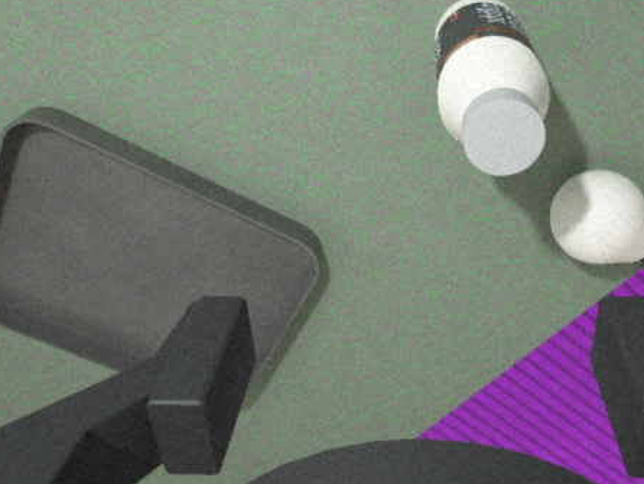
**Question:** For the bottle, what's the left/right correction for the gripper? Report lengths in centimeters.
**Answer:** 2.6 cm right

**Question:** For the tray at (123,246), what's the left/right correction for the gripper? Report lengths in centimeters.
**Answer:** 18.9 cm left

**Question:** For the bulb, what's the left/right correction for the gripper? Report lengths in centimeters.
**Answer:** 10.5 cm right

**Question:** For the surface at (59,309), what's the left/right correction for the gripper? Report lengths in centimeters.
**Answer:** 24.5 cm left

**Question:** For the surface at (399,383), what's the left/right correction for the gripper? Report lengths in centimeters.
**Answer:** 1.2 cm left

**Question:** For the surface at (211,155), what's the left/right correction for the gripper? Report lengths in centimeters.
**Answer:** 12.3 cm left

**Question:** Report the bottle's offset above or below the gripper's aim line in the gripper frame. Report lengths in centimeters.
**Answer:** 0.6 cm up

